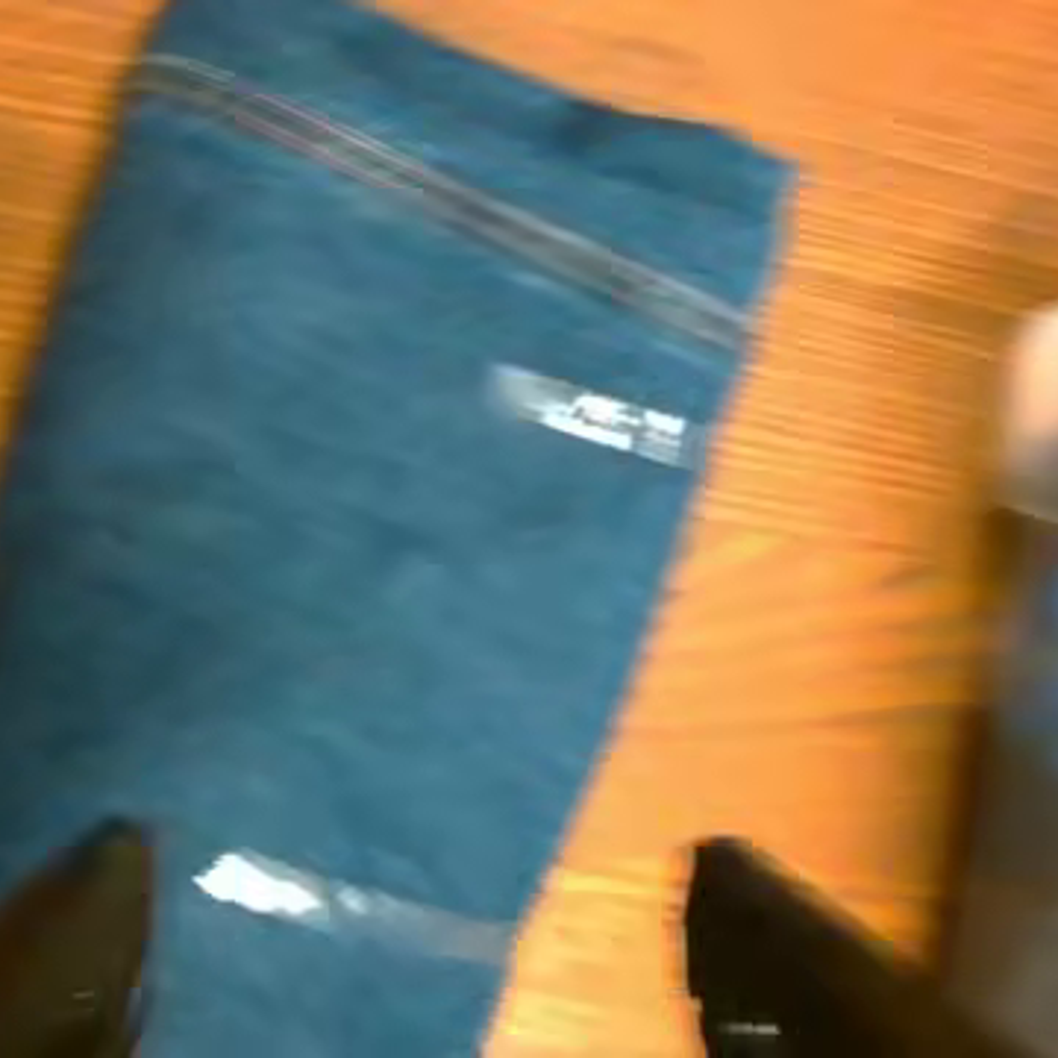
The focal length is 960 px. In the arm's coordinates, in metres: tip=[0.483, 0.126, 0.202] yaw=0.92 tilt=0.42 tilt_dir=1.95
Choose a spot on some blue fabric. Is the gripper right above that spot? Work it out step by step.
Blue fabric: pixel (327, 568)
Spot straight below the gripper: (279, 591)
Offset right in the picture ≈ 0.014 m
Offset up in the picture ≈ 0.005 m
Picture right, in the arm's axes = (cos(yaw), sin(yaw)) = (cos(0.92), sin(0.92)) = (0.606, 0.796)
Picture up, in the arm's axes = (-sin(yaw), cos(yaw)) = (-0.796, 0.606)
Move = offset right × picture right + offset up × picture up = 0.014 × (0.606, 0.796) + 0.005 × (-0.796, 0.606) = (0.005, 0.014) m
New position = tip + move = (0.483, 0.126) + (0.005, 0.014) = (0.488, 0.140) m
Distance to move = √(0.005² + 0.014²) = 0.015 m
Lined up (within 0.02 m)? 0.015 < 0.02, so yes
